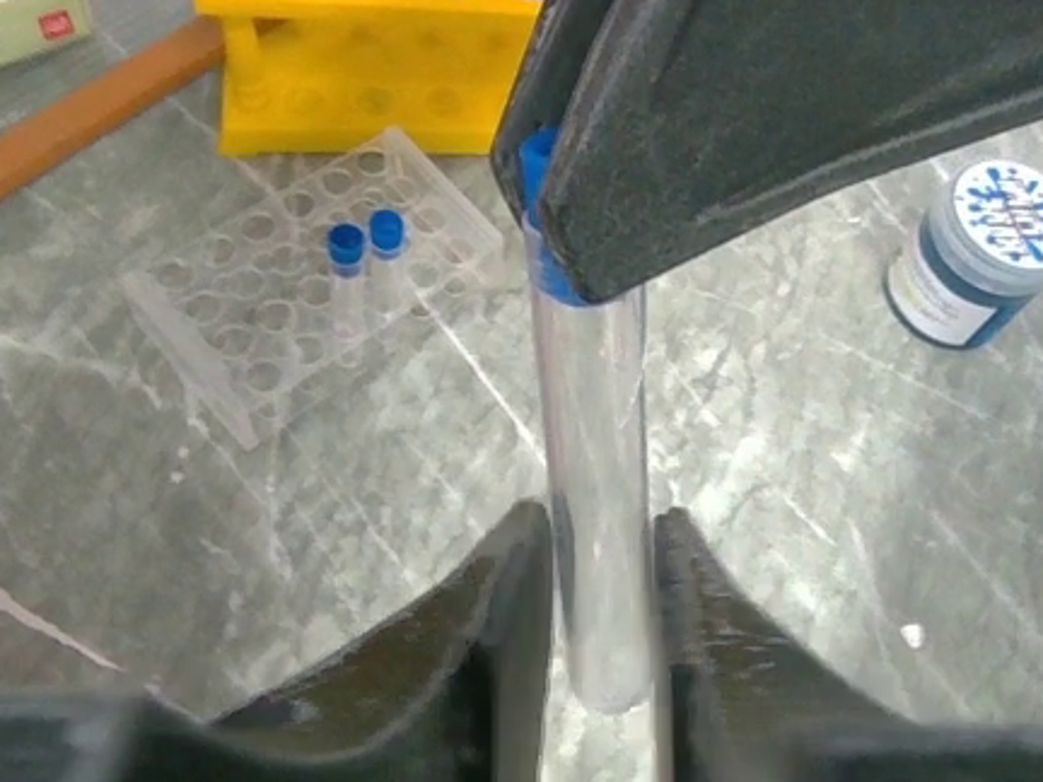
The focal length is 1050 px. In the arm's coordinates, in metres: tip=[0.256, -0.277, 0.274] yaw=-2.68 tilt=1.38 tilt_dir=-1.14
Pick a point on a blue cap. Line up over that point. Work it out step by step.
Blue cap: pixel (389, 230)
Spot straight below the gripper: (604, 526)
Offset right in the image ~ -0.054 m
Offset up in the image ~ 0.176 m
Image right, in the arm's axes = (cos(yaw), sin(yaw)) = (cos(-2.68), sin(-2.68)) = (-0.895, -0.445)
Image up, in the arm's axes = (-sin(yaw), cos(yaw)) = (0.445, -0.895)
Move = offset right * image right + offset up * image up = -0.054 * (-0.895, -0.445) + 0.176 * (0.445, -0.895) = (0.127, -0.133) m
New position = tip + move = (0.256, -0.277) + (0.127, -0.133) = (0.383, -0.410) m
Distance to move = sqrt(0.127**2 + (-0.133)**2) = 0.184 m
Lined up already (within 0.02 m)? 0.184 >= 0.02, so no
